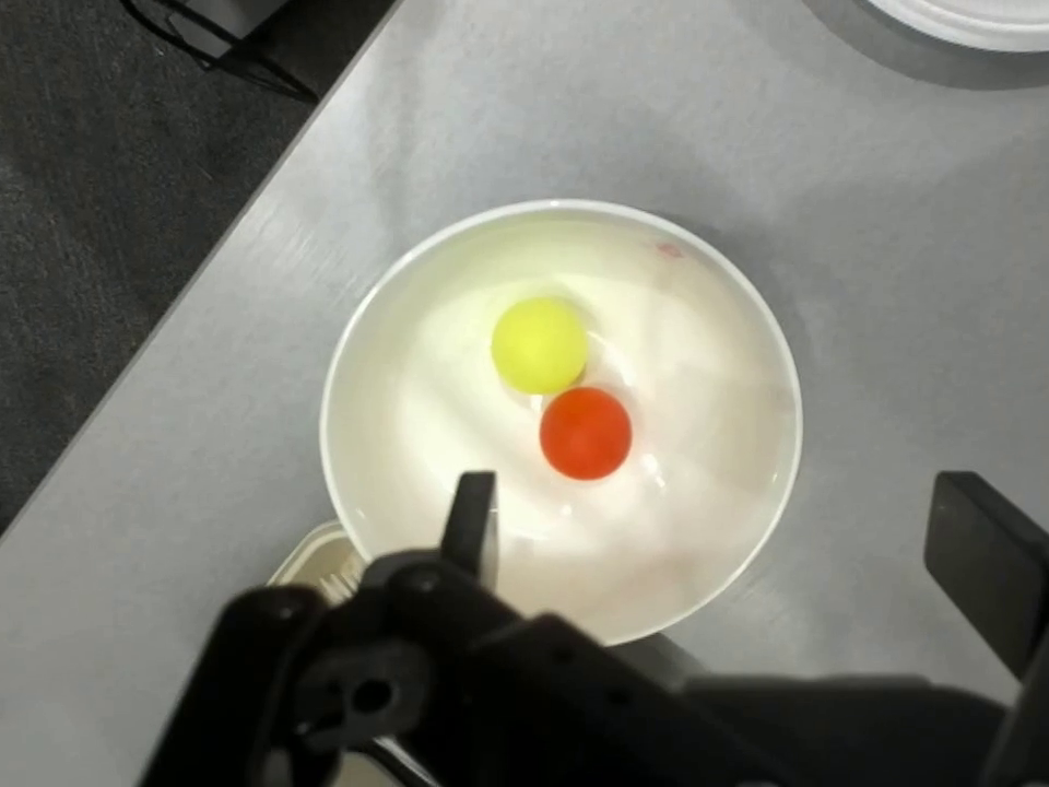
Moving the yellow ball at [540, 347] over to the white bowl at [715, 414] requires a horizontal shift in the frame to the right.
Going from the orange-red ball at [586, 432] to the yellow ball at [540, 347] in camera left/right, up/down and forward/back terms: 1.9 centimetres left, 3.4 centimetres up and 1.2 centimetres back.
